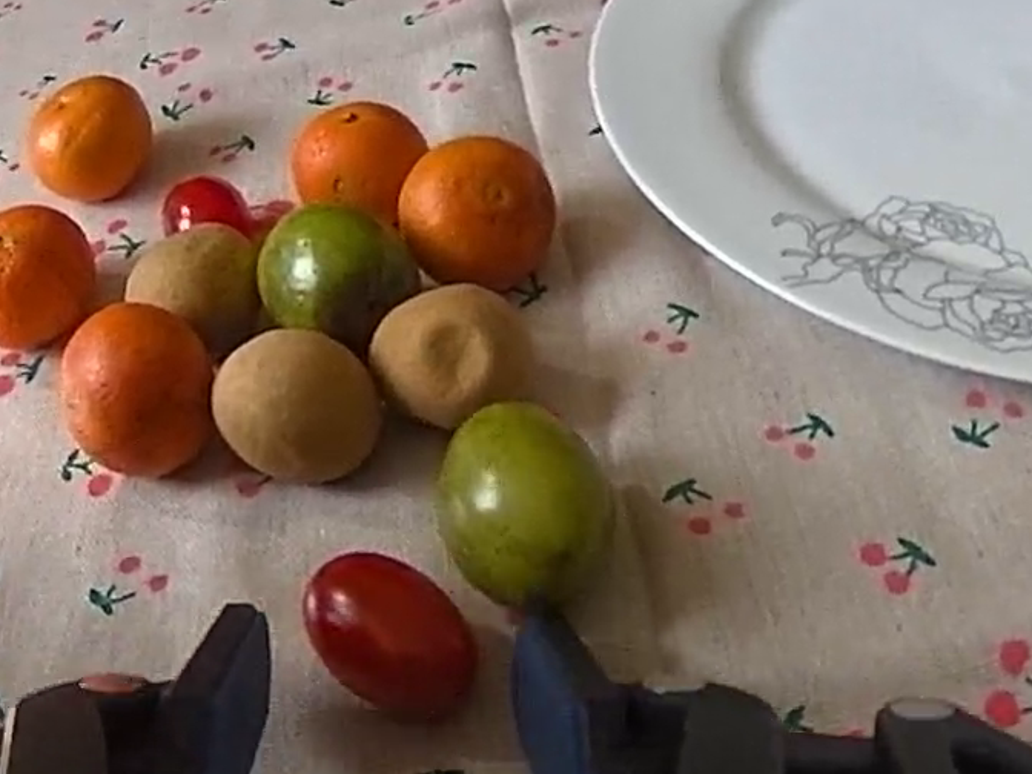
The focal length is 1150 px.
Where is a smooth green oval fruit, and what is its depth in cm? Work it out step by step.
Location: (525, 499)
Edge pixels: (438, 504), (613, 504)
Size in the image = 613 - 438 = 175 px
Real size: about 2.6 cm
Distance = focal length * real size / size in the image = 1150 * 2.6 / 175 = 17.1 cm
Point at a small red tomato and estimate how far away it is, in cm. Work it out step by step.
Location: (389, 631)
Edge pixels: (309, 581), (470, 689)
Size in the image = sqrt((470 - 309)^2 + (689 - 581)^2) = 194 px
Real size: about 2.9 cm
Distance = focal length * real size / size in the image = 1150 * 2.9 / 194 = 17.2 cm
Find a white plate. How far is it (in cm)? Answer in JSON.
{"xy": [1012, 132], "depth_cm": 22.7}
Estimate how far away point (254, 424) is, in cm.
19.5
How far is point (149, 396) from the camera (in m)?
0.201
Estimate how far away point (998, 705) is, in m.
0.146
